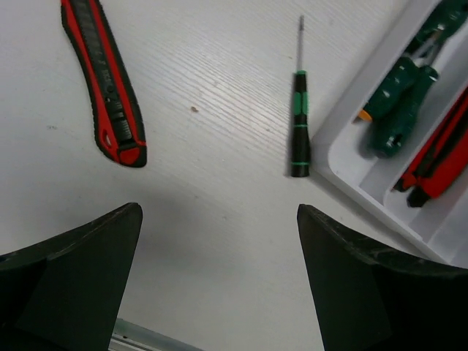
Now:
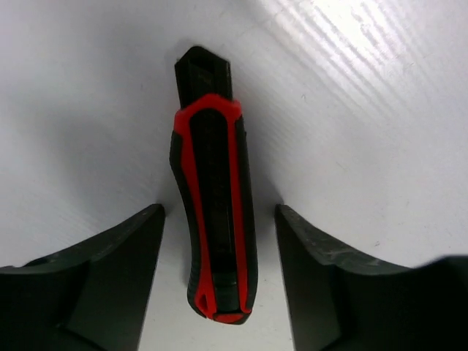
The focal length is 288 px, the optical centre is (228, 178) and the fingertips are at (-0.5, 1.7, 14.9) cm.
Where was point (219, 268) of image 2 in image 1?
[108, 101]
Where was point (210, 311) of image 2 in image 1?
[113, 147]
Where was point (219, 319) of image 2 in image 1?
[123, 157]
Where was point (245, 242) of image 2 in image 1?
[125, 89]
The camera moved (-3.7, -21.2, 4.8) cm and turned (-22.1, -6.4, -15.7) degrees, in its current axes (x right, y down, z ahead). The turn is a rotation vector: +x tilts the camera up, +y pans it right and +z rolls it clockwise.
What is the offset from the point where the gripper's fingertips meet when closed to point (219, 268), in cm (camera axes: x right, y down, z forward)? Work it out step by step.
Match in image 1: (108, 101)
Lens distortion: small
Without the rotation = (108, 101) rotated by (22.1, 6.4, 15.7) degrees = (168, -66)
Shift in y = -66 - 268 = -334 px
Pixels from centre = -66 - 178 = -244 px
Depth = (focal length * move down - pixels from centre * move ahead) / shift = (288 * (-21.2) - (-244) * 4.8) / (-334) = (-6105.6 - (-1171.2)) / (-334) = -4934.4 / (-334) = 14.8 cm
Right of the camera = (x - centre x) * depth / focal length = (219 - 228) * 14.8 / 288 = -0.5 cm
Down from the camera = (y - centre y) * depth / focal length = (268 - 178) * 14.8 / 288 = 4.6 cm
From the fingertips = (right, down, depth) - fingertips = (-0.5, 4.6, 14.8) - (-0.5, 1.7, 14.9) = (0.0, 2.9, -0.1) cm
Between the fingers? maybe
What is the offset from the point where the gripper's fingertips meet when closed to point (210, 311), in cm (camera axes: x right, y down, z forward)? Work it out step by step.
Match in image 1: (113, 147)
Lens distortion: small
Without the rotation = (113, 147) rotated by (22.1, 6.4, 15.7) degrees = (165, -3)
Shift in y = -3 - 311 = -314 px
Pixels from centre = -3 - 178 = -181 px
Depth = (focal length * move down - pixels from centre * move ahead) / shift = (288 * (-21.2) - (-181) * 4.8) / (-314) = (-6105.6 - (-868.8)) / (-314) = -5236.8 / (-314) = 16.7 cm
Right of the camera = (x - centre x) * depth / focal length = (210 - 228) * 16.7 / 288 = -1.0 cm
Down from the camera = (y - centre y) * depth / focal length = (311 - 178) * 16.7 / 288 = 7.7 cm
From the fingertips = (right, down, depth) - fingertips = (-1.0, 7.7, 16.7) - (-0.5, 1.7, 14.9) = (-0.5, 6.0, 1.8) cm
Between the fingers? no
